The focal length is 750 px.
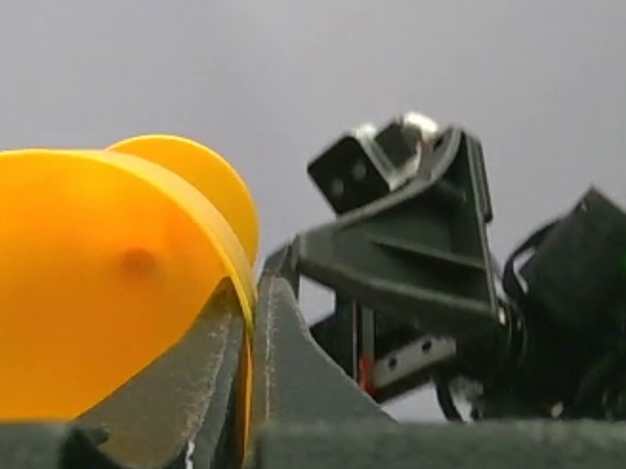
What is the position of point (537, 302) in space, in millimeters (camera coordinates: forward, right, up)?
(371, 109, -33)

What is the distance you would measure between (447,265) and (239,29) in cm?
46.2

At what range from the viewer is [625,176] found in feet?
2.154

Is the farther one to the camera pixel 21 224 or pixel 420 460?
pixel 21 224

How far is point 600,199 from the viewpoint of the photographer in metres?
0.362

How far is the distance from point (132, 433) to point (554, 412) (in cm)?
34.3

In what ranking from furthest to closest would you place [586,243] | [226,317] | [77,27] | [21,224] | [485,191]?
[77,27], [586,243], [485,191], [21,224], [226,317]

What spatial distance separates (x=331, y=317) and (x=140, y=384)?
270mm

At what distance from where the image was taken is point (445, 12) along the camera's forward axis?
64.5 centimetres

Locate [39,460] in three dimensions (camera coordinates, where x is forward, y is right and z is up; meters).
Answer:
(0.035, -0.013, -0.010)

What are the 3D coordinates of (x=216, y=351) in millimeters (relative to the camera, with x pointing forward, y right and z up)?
(104, -13, -16)

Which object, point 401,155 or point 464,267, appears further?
point 401,155

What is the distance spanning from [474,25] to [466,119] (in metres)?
0.082

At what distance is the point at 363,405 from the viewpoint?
0.086 m

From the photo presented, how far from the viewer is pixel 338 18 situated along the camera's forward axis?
2.184 feet

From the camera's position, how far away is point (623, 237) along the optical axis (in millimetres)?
351

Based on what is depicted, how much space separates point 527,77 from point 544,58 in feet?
0.069

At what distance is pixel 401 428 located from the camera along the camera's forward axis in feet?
0.117

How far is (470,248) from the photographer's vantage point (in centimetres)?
30.4

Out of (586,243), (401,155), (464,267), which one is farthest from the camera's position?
(401,155)

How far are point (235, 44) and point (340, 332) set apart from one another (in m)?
0.419

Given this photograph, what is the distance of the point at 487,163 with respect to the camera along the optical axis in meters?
0.680

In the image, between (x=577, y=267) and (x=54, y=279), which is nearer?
(x=54, y=279)
